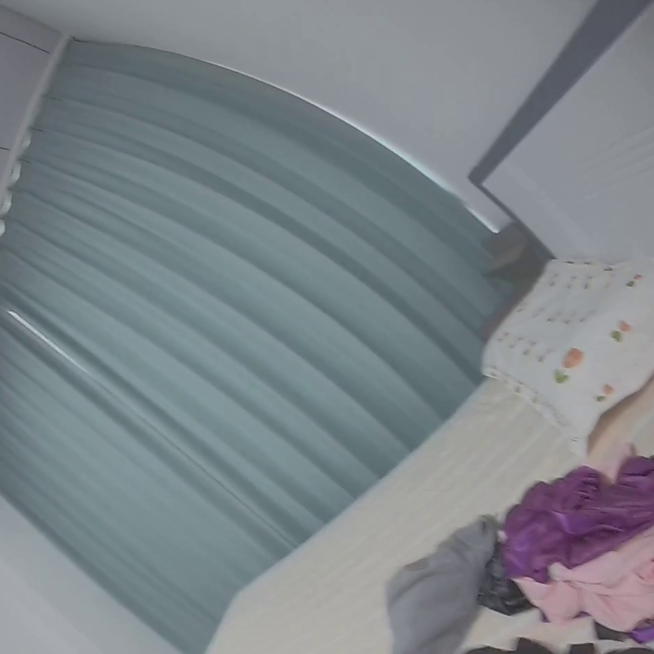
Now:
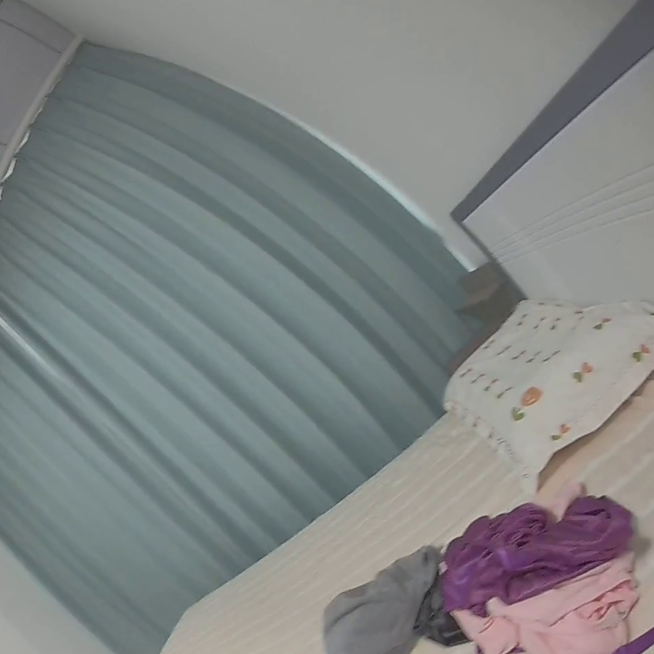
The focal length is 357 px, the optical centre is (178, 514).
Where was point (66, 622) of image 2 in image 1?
[115, 614]
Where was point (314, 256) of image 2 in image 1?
[338, 229]
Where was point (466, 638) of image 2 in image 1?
[530, 605]
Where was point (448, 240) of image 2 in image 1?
[469, 203]
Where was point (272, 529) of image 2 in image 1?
[317, 509]
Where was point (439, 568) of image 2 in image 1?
[498, 536]
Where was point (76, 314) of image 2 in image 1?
[102, 309]
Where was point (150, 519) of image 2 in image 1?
[193, 507]
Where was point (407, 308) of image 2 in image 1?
[437, 274]
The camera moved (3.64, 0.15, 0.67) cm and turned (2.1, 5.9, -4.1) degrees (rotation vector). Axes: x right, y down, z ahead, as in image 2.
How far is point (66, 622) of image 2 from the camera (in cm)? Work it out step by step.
Same point in image 1: (115, 614)
Lens distortion: small
With the camera's turn undone = (115, 614) rotated by (-2.1, -5.9, 4.1) degrees = (68, 625)
Parallax in y = 625 - 622 = 3 px, too small to triangulate
Depth: about 284.2 cm
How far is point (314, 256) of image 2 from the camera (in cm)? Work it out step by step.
Same point in image 1: (338, 229)
Lens distortion: too large to triangulate
Depth: about 119.3 cm
